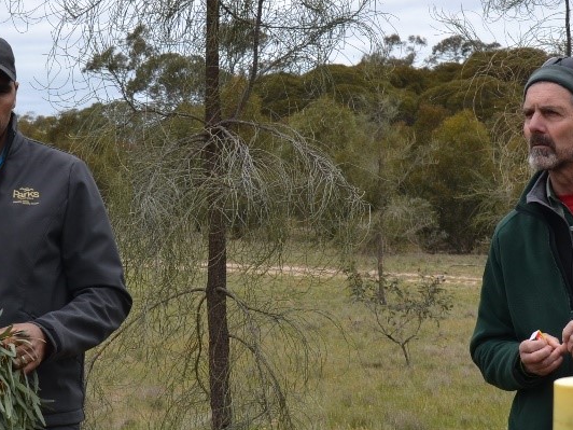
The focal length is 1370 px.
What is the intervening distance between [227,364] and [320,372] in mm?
710

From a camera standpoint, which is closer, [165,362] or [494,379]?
[494,379]

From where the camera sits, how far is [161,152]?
6.47 meters

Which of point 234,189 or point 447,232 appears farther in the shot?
point 447,232

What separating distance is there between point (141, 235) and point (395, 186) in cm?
1658

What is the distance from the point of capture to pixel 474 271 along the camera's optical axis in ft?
126

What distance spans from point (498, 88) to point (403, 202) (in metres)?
9.48

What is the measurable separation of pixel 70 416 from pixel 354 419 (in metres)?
9.71

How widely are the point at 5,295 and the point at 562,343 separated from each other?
152cm

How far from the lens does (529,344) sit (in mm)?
3407

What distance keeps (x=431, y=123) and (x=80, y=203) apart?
4527 cm

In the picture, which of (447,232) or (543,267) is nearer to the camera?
(543,267)

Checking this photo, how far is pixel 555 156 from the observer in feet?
11.8

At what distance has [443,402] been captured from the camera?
14.5m

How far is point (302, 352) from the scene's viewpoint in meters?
7.97

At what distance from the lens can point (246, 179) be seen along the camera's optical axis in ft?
20.1

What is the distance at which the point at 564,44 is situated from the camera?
995cm

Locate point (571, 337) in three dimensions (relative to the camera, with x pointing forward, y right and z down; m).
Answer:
(3.37, 0.69, 0.30)

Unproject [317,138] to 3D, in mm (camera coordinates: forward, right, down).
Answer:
(7142, 159, -400)

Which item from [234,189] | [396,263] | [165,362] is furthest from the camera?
[396,263]

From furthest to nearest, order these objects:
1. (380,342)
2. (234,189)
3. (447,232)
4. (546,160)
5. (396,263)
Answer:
(447,232) > (396,263) > (380,342) > (234,189) > (546,160)

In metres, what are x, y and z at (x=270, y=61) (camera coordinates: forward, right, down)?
(6.83, -0.08, -0.77)

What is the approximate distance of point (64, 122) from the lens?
685 cm
